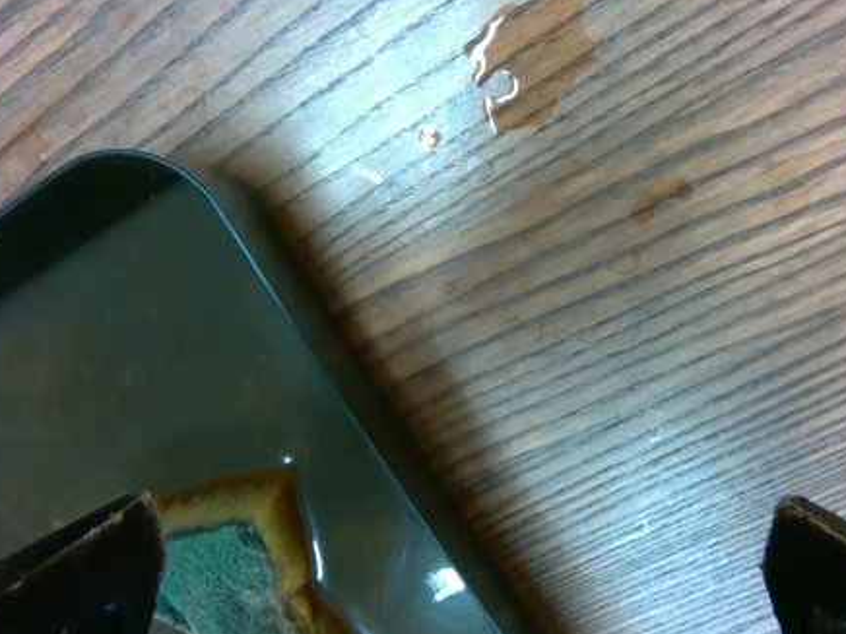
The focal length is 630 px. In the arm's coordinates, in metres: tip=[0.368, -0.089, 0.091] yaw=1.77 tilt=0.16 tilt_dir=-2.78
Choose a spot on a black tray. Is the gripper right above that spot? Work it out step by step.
Black tray: at (103, 357)
Spot straight below the gripper: (471, 329)
Offset right in the picture ≈ -0.114 m
Offset up in the picture ≈ -0.011 m
Picture right, in the arm's axes = (cos(yaw), sin(yaw)) = (cos(1.77), sin(1.77)) = (-0.198, 0.980)
Picture up, in the arm's axes = (-sin(yaw), cos(yaw)) = (-0.980, -0.198)
Move = offset right × picture right + offset up × picture up = -0.114 × (-0.198, 0.980) + (-0.011) × (-0.980, -0.198) = (0.033, -0.110) m
New position = tip + move = (0.368, -0.089) + (0.033, -0.110) = (0.401, -0.199) m
Length of the move = √(0.033² + (-0.110)²) = 0.115 m
Lined up (within 0.02 m)? 0.115 ≥ 0.02, so no
